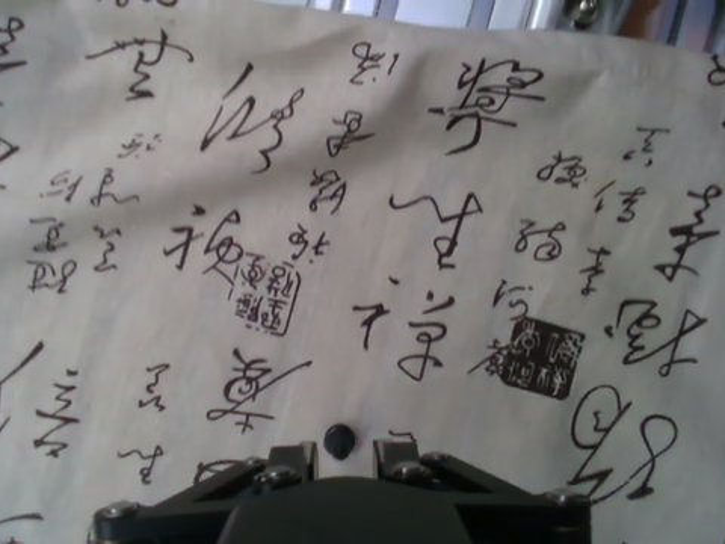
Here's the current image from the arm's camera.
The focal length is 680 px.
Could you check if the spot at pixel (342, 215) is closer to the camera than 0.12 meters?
No
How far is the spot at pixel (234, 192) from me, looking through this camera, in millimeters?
Around 291 millimeters
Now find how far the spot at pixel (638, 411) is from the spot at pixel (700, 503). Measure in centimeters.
Around 4.8 centimeters
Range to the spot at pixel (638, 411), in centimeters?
Around 29.6 centimeters
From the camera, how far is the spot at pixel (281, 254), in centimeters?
Around 29.3 centimeters
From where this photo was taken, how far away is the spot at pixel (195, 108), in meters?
Around 0.288 meters
